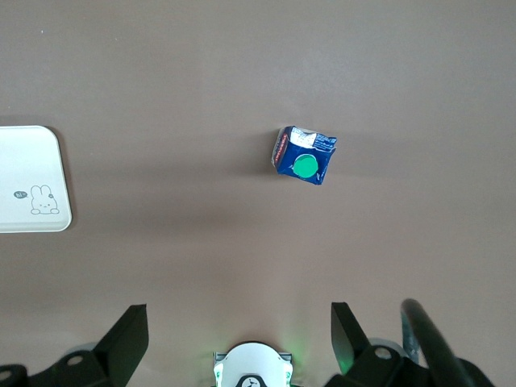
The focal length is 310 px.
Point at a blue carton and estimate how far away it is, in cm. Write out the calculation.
Pixel: (303, 151)
Opposite edges: (296, 177), (309, 130)
Size in the image = √((309 - 296)² + (177 - 130)²) = 49 px
Physical size ≈ 6.5 cm
Distance from the camera = focal length · physical size / size in the image = 310 · 6.5 / 49 = 41.1 cm
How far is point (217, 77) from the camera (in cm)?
58.5
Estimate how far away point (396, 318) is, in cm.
71.3
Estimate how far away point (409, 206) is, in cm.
64.4
